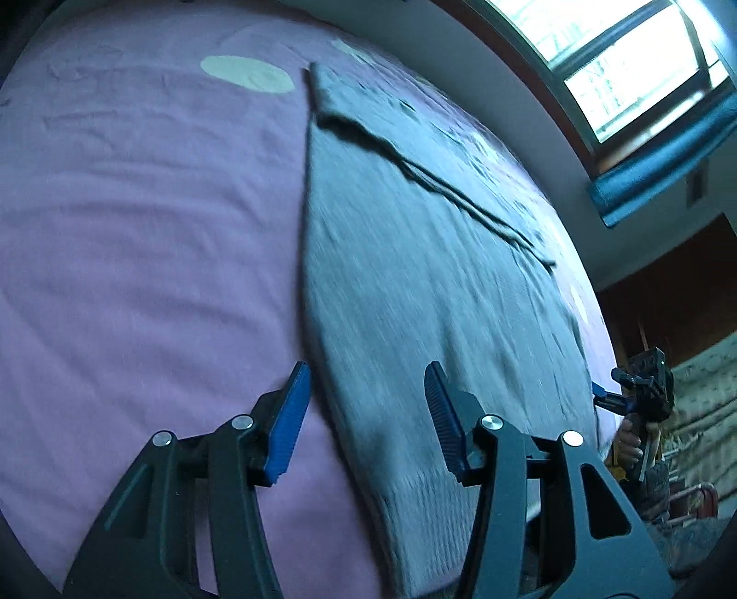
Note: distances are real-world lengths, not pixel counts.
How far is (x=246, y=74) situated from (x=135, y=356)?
0.264 m

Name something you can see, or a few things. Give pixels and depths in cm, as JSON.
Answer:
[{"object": "sweater", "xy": [414, 257], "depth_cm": 20.5}, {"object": "bed", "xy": [137, 230], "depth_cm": 10.4}]

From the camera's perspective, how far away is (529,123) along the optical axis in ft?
2.576

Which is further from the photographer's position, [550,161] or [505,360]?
[550,161]

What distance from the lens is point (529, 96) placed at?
0.685m

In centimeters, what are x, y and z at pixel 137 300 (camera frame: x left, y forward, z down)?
(9.8, 9.4, -0.3)

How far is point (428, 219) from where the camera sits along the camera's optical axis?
241 mm

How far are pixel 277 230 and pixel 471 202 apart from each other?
0.263 metres

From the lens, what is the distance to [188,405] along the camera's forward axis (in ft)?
0.307

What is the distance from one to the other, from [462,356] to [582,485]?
14.9 cm

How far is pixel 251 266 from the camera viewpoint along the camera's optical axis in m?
0.136

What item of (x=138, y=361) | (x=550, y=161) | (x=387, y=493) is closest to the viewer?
(x=138, y=361)

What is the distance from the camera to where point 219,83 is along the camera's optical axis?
167mm

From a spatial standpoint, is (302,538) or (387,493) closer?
(302,538)

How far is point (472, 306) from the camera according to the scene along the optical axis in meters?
0.226

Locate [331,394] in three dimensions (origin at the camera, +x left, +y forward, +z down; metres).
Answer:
(0.017, 0.130, 0.041)

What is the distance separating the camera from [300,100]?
0.724ft

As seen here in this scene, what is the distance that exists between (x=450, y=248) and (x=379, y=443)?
175 mm
